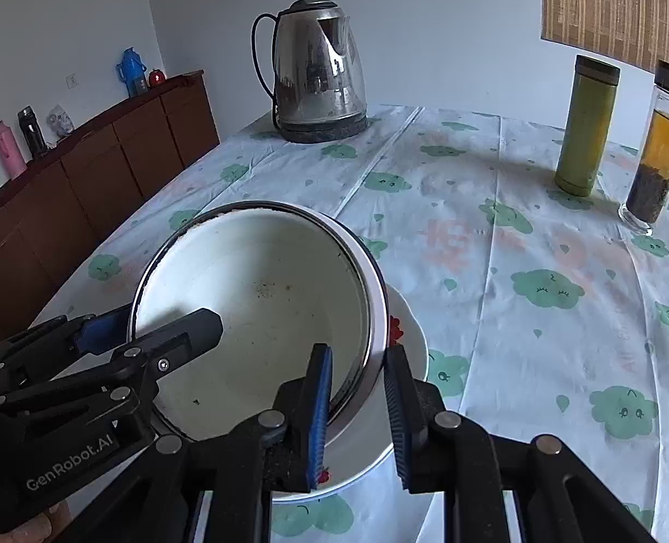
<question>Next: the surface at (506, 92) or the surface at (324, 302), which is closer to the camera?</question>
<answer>the surface at (324, 302)</answer>
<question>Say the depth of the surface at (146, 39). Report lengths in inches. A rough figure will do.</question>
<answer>71 inches</answer>
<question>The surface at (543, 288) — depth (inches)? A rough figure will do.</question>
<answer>10 inches</answer>
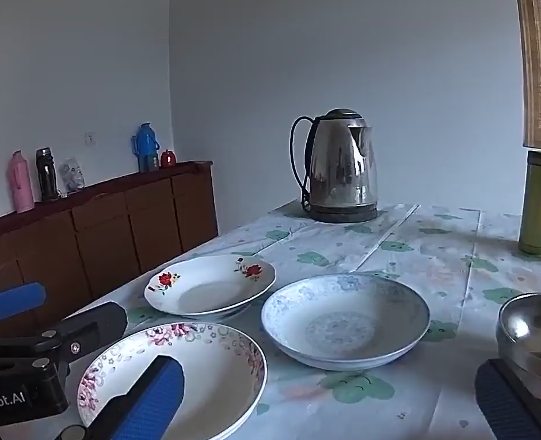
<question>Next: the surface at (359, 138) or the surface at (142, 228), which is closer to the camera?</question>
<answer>the surface at (359, 138)</answer>
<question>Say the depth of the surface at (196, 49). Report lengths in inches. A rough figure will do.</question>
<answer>98 inches</answer>
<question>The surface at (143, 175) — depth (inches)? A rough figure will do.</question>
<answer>92 inches</answer>
